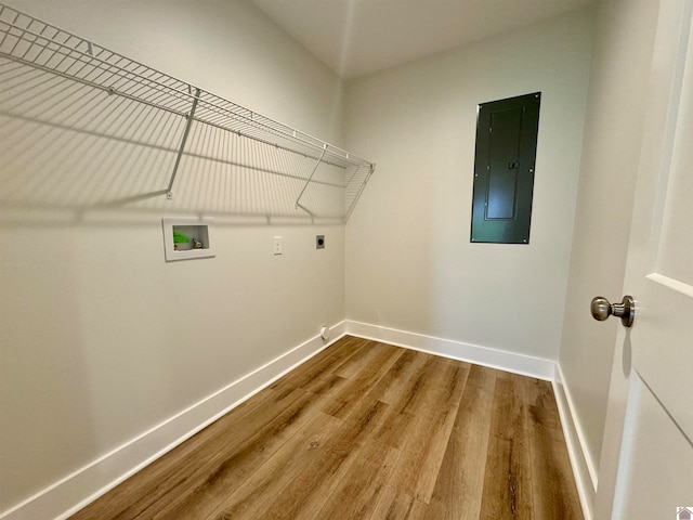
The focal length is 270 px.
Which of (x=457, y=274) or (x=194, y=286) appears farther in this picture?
(x=457, y=274)

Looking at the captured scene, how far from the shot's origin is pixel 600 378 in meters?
1.06

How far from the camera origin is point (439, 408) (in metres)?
1.61

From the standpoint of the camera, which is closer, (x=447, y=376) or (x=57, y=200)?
(x=57, y=200)

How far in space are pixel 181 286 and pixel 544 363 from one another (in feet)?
7.69

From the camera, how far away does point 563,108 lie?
66.3 inches

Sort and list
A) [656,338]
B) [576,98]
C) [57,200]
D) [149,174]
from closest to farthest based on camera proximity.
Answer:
[656,338] < [57,200] < [149,174] < [576,98]

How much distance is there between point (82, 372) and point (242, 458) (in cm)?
76

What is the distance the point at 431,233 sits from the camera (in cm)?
220

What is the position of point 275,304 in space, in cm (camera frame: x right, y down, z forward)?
(-49, 31, 189)

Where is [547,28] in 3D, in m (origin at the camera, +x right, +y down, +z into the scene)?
(1.25, -1.44, 1.69)

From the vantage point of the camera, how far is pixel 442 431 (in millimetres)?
1435

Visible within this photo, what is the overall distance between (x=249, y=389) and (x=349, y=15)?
7.90ft

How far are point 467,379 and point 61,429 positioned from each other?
2121 mm

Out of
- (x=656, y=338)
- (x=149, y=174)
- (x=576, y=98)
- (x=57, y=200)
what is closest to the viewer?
(x=656, y=338)

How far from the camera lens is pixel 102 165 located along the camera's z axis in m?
1.05

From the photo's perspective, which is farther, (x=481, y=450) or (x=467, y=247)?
(x=467, y=247)

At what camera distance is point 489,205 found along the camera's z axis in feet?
6.41

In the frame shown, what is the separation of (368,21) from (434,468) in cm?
250

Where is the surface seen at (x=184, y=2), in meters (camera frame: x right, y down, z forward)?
(-0.75, -1.20, 1.26)

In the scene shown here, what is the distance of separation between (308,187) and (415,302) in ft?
4.31

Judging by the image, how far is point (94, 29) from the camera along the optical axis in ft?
3.28

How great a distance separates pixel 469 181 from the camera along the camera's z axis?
2.01m
